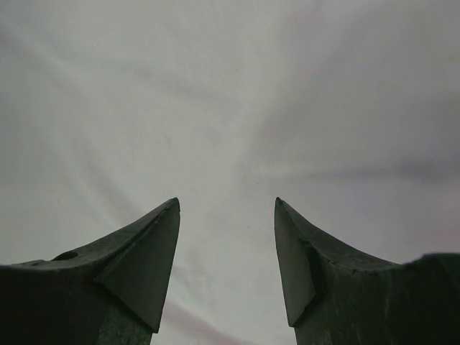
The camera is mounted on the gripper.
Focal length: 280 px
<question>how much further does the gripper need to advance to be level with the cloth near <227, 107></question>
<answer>108 mm.</answer>
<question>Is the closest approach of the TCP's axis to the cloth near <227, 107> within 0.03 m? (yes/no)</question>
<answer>Yes.</answer>
